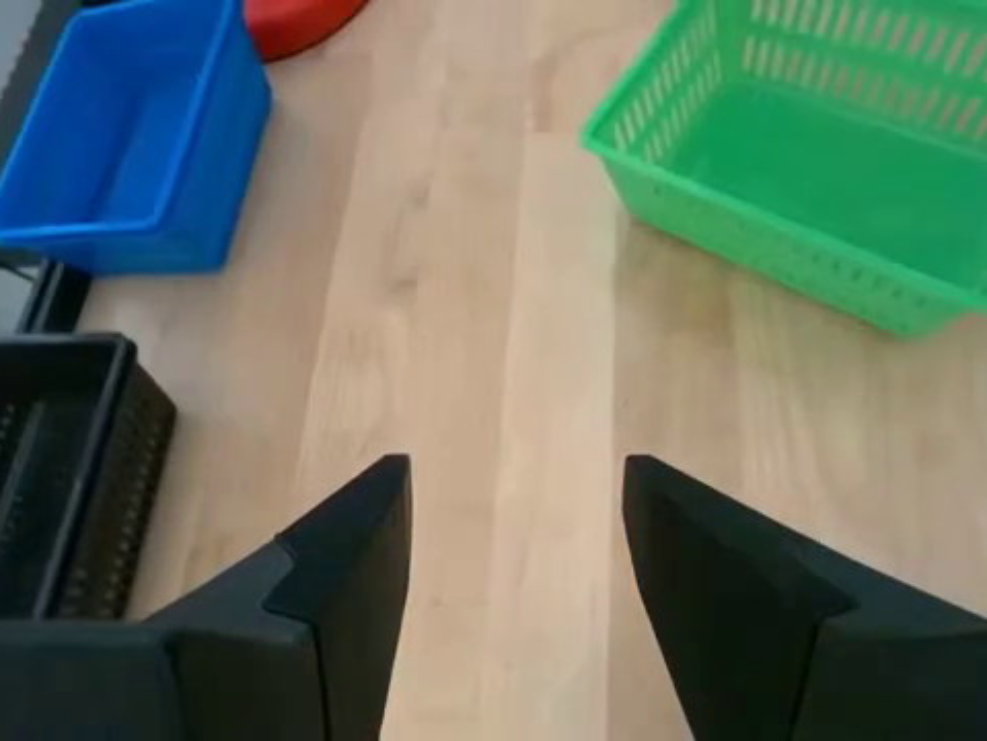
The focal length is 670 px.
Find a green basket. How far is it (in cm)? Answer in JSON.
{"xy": [854, 140], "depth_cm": 28.3}
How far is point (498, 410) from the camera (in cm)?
28.5
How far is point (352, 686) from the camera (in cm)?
7.3
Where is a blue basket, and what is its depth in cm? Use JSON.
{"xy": [118, 194], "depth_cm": 39.7}
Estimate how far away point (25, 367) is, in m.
0.316
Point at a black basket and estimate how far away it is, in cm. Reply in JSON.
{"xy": [5, 527], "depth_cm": 32.6}
